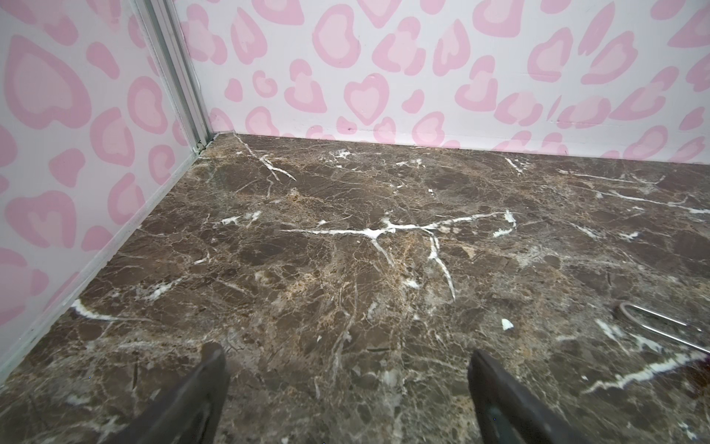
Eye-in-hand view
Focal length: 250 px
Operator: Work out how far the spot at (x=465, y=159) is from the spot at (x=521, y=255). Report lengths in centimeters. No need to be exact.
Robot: 18 centimeters
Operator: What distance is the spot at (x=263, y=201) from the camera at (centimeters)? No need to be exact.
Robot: 31 centimeters
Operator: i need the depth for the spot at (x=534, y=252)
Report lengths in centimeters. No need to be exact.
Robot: 27 centimeters
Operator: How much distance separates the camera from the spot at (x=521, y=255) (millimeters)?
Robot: 264 millimeters
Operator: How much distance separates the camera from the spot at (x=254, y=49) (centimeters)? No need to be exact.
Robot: 38 centimeters
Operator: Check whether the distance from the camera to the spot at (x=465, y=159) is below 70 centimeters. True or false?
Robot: true
